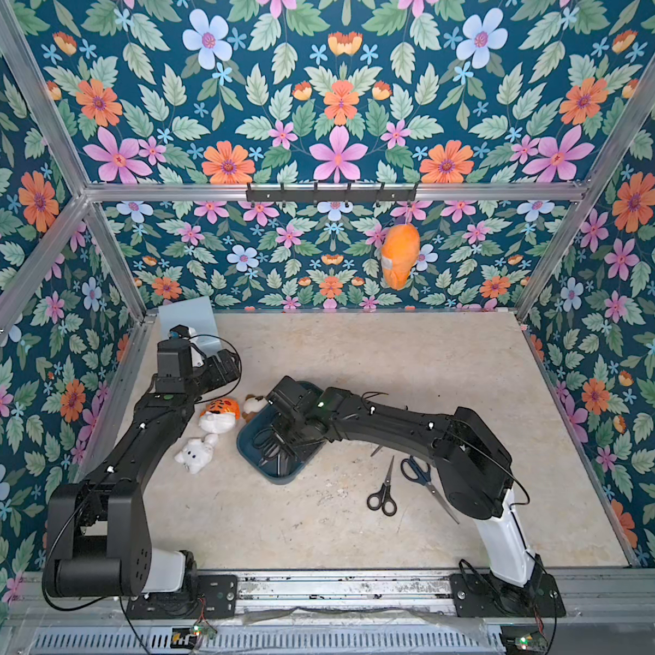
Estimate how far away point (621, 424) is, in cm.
88.6
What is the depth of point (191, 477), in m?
0.906
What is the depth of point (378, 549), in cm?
80.9
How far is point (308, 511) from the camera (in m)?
0.860
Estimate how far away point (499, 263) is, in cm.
113.8
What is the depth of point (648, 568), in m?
0.814
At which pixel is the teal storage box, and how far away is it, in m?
(254, 426), 0.919 m
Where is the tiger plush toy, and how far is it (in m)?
(221, 415), 0.940 m
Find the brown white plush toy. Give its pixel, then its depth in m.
(254, 405), 0.989 m
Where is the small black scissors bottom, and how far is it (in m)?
(383, 500), 0.866 m
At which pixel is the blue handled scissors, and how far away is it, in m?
(418, 468), 0.908 m
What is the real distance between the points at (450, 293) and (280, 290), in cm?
51.9
